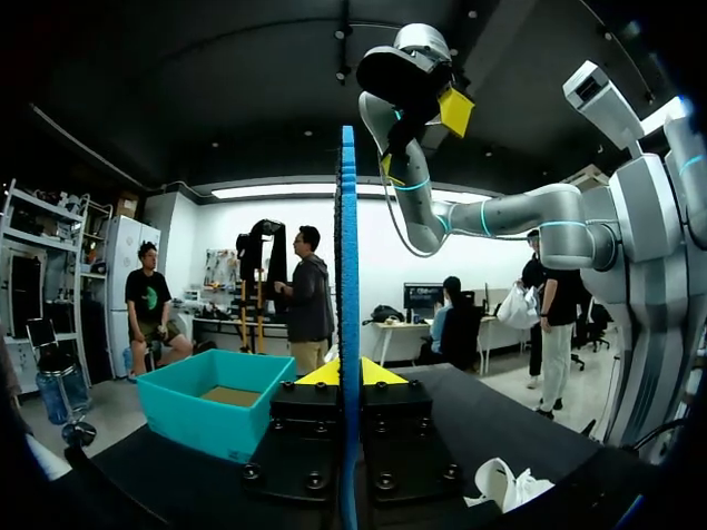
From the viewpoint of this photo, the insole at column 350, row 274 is 0.07 m away.
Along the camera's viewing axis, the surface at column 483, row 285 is 3.32 m out.
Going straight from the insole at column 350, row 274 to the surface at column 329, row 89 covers 2.85 m.
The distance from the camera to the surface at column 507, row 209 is 0.44 m.
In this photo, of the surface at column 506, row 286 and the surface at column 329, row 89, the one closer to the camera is the surface at column 329, row 89.
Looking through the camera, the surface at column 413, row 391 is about 0.07 m away.
